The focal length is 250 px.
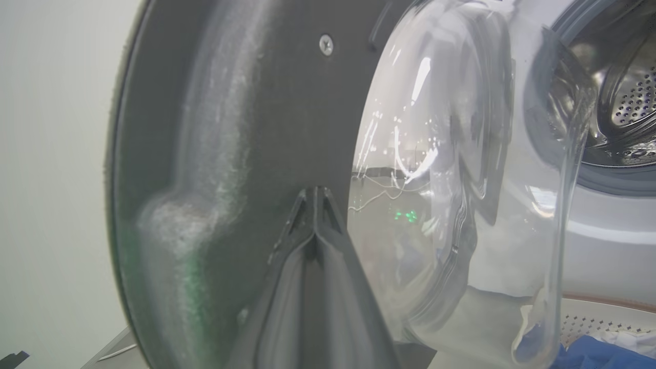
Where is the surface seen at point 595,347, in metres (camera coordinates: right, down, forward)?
(0.471, 0.296, 0.396)

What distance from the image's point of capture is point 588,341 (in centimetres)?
41.2

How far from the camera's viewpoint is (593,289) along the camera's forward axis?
17.55 inches

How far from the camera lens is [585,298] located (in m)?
0.412

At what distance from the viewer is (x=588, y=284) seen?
446mm

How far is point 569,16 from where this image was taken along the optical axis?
1.032ft

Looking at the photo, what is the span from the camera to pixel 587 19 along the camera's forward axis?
0.308 meters

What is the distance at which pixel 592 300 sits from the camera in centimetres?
40.3

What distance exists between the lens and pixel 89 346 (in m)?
0.593

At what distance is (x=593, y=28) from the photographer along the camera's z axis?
0.312 m
